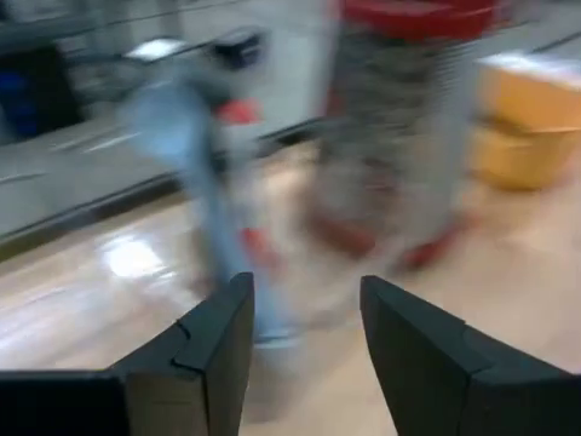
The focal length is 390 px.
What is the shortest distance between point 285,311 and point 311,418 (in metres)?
0.084

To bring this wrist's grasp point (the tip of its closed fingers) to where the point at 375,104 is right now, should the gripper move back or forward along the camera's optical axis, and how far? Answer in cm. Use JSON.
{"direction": "forward", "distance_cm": 17.5}

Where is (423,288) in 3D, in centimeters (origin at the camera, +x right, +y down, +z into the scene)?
(11.1, 6.0, 33.4)

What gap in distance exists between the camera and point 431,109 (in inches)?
10.41

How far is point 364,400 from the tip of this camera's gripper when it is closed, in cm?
18.4

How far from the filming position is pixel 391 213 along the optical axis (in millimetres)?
316

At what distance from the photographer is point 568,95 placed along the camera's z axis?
470 millimetres

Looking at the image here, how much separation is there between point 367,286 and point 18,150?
8.414 feet

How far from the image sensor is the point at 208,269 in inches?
13.47

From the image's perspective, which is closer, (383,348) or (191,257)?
(383,348)

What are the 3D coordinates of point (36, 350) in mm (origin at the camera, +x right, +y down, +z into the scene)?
(-186, 97, 276)

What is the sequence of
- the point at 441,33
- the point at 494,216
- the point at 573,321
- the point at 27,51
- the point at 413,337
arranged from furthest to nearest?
1. the point at 27,51
2. the point at 494,216
3. the point at 573,321
4. the point at 441,33
5. the point at 413,337

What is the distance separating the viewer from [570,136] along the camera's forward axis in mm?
390

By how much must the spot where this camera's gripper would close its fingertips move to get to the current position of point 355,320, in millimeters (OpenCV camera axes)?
(45, 59, 197)

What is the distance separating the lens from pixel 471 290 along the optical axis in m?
0.335

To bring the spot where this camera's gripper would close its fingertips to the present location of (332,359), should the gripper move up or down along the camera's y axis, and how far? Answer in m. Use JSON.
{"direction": "down", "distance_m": 0.081}

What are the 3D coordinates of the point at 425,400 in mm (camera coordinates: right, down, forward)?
(25, 33, 72)

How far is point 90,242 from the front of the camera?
36.4cm

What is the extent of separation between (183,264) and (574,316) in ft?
1.058

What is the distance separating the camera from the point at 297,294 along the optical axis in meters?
0.324

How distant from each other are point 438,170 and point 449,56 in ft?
0.276

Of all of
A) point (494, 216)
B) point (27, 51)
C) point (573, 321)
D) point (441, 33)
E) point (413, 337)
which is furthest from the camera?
point (27, 51)

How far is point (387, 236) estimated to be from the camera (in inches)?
12.85

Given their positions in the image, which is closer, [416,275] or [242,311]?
[242,311]

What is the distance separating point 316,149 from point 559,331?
0.240m

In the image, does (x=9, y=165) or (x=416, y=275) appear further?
(x=9, y=165)

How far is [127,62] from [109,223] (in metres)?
2.397
